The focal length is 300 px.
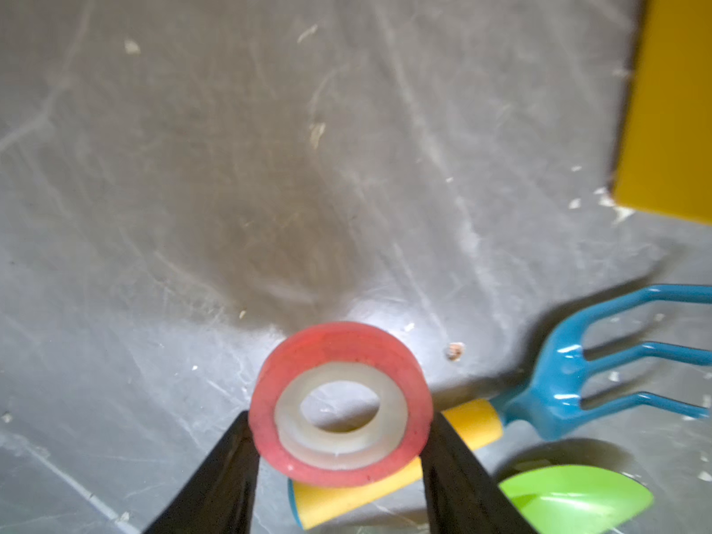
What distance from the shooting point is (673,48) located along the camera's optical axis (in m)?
0.113

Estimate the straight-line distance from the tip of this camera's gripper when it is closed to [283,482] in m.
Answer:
0.083

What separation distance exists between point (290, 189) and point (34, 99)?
82mm

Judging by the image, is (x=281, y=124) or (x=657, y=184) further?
(x=657, y=184)

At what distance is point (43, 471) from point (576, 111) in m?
0.267

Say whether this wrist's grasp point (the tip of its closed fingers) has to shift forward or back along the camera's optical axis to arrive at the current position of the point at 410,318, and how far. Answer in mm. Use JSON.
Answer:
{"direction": "forward", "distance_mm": 44}

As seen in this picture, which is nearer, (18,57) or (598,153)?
(18,57)

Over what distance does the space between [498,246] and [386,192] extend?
0.193 ft

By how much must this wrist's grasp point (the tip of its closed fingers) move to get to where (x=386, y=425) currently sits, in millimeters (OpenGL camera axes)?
(16, 3, 4)

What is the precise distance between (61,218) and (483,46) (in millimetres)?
161

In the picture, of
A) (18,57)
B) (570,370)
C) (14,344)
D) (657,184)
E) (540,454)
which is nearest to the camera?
(18,57)

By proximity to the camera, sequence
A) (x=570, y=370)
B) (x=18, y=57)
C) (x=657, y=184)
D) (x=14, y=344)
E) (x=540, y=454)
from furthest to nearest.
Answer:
(x=540, y=454)
(x=570, y=370)
(x=657, y=184)
(x=14, y=344)
(x=18, y=57)

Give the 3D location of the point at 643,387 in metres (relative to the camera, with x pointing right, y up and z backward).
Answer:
(0.172, -0.068, -0.194)

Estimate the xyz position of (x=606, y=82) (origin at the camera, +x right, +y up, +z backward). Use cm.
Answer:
(10.2, 7.1, -12.7)

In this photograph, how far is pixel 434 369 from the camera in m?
0.152

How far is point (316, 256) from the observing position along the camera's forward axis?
0.121m

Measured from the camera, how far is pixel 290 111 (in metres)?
0.103

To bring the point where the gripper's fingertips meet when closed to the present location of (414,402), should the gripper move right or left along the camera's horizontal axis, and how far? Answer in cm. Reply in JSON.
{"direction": "right", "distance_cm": 2.3}

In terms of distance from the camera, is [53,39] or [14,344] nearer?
[53,39]

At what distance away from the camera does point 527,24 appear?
11.3cm

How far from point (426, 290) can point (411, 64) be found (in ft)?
0.277

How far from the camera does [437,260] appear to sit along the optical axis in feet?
0.441

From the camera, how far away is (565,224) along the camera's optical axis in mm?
144

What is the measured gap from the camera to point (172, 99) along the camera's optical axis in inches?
3.66

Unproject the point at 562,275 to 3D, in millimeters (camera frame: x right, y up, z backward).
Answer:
(100, -4, -153)

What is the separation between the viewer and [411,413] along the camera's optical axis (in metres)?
0.088

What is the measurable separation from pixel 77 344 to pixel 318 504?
0.373 feet
